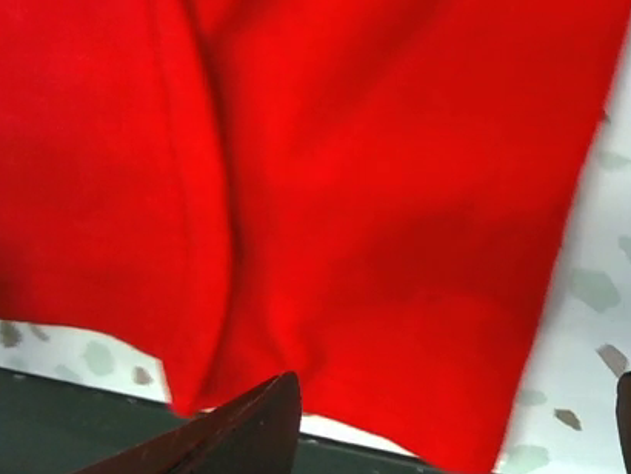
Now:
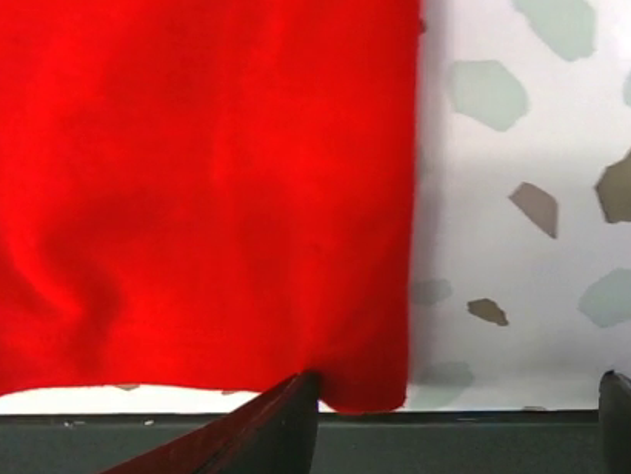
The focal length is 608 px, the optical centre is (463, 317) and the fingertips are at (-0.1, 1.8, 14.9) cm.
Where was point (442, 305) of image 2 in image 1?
[538, 407]
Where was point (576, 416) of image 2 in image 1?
out of view
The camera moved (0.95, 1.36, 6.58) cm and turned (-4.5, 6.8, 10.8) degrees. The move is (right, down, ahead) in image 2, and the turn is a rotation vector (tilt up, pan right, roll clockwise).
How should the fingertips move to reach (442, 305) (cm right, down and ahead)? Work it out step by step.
Same point in image 1: (538, 407)
Lens distortion: small
Without the rotation = (538, 407) rotated by (4.5, -6.8, -10.8) degrees = (476, 350)
Parallax in y = 350 − 305 = 45 px
Pixels from centre = 350 − 317 = 33 px
Depth = (focal length × move down − pixels from centre × move ahead) / parallax = (608 × 1.36 − 33 × 6.58) / 45 = (826.88 − 217.14) / 45 = 609.74 / 45 = 13.5 cm
Right of the camera = (x − centre x) × depth / focal length = (442 − 463) × 13.5 / 608 = -0.5 cm
Down from the camera = (y − centre y) × depth / focal length = (305 − 317) × 13.5 / 608 = -0.3 cm
From the fingertips = (right, down, depth) − fingertips = (-0.5, -0.3, 13.5) − (-0.1, 1.8, 14.9) = (-0.4, -2.1, -1.4) cm
Is that point where the fingertips would close? no
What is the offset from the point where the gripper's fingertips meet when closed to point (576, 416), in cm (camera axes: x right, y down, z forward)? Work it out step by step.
Same point in image 1: out of view, so can't triangulate
Depth by eye ≈ 15.6 cm
Right of the camera = (x − centre x) × depth / focal length = (576 − 463) × 15.6 / 608 = 2.9 cm
Down from the camera = (y − centre y) × depth / focal length = (416 − 317) × 15.6 / 608 = 2.5 cm
From the fingertips = (right, down, depth) − fingertips = (2.9, 2.5, 15.6) − (-0.1, 1.8, 14.9) = (3.0, 0.7, 0.7) cm
Is that point where the fingertips would close? maybe
